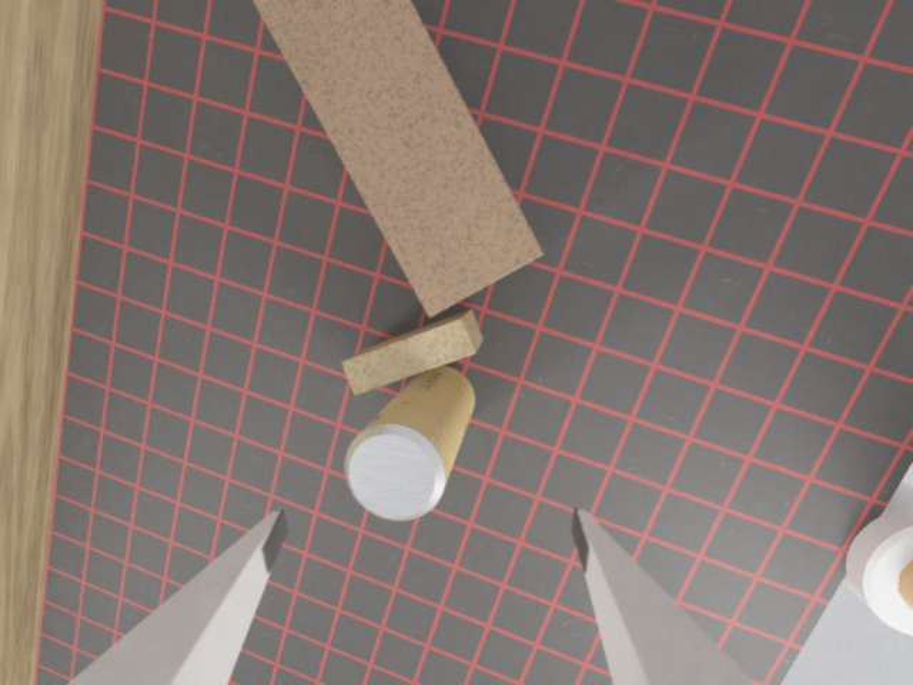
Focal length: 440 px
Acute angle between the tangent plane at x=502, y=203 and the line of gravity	90°
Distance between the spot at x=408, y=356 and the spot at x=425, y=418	6.7 cm
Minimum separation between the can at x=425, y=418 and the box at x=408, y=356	0.6 cm
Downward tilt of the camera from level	76°
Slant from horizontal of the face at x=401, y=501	0°
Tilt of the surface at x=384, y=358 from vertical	90°
